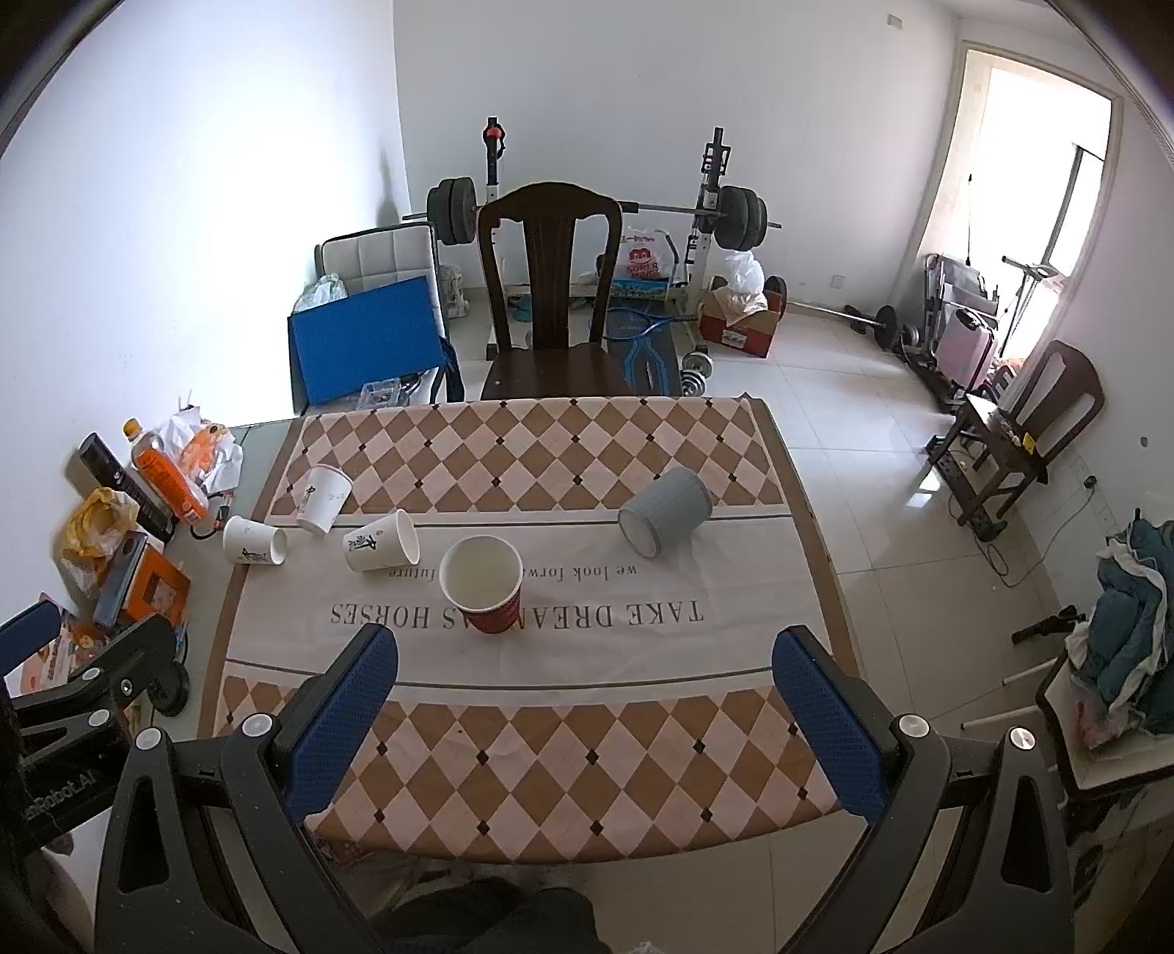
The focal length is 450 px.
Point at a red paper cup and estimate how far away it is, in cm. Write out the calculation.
Location: (483, 583)
Edge pixels: (439, 583), (521, 585)
Size in pixels = √((521 − 439)² + (585 − 583)²) = 82 px
Physical size ≈ 8.8 cm
Depth = focal length × physical size / size in pixels = 450 × 8.8 / 82 = 48.3 cm
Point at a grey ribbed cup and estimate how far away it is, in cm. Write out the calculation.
Location: (664, 509)
Edge pixels: (628, 542), (703, 482)
Size in pixels = √((703 − 628)² + (542 − 482)²) = 96 px
Physical size ≈ 12.5 cm
Depth = focal length × physical size / size in pixels = 450 × 12.5 / 96 = 58.6 cm
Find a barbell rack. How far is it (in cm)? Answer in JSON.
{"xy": [709, 183], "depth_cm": 165.1}
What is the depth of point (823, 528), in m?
1.514
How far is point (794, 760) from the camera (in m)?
0.429
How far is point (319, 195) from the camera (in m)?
1.045
